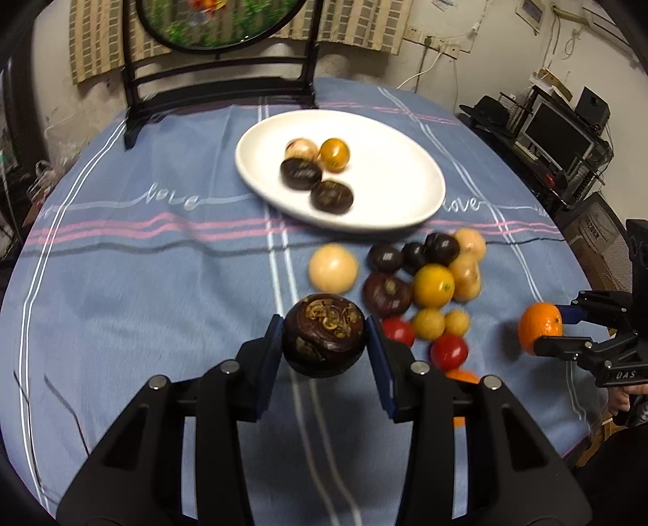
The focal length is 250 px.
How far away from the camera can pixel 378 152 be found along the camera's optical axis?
339 mm

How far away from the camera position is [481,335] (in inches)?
7.58

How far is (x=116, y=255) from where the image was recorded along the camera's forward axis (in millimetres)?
180

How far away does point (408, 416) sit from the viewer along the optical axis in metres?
0.063

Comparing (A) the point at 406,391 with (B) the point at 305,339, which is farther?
(B) the point at 305,339

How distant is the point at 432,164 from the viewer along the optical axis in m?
0.301

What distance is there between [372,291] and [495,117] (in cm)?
130.4

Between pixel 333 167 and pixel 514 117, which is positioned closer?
pixel 333 167

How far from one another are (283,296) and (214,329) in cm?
6.2

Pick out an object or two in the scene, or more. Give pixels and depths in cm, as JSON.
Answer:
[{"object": "tabletop", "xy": [121, 304], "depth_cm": 15.7}, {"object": "dark purple mangosteen", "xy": [324, 338], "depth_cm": 10.1}, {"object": "black chair", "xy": [222, 86], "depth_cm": 35.2}]

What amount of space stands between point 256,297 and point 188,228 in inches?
3.93

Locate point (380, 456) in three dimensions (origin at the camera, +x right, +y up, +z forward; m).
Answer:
(0.039, -0.137, 0.126)

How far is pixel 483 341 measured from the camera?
189 millimetres

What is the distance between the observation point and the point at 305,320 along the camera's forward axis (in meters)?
0.107

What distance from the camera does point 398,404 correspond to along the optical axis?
6.3 cm

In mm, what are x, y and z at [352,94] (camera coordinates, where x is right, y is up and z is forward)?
(66, 372, 481)

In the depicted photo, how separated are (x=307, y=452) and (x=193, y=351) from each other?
0.106 meters

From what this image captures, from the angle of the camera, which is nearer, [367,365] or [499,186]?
[367,365]
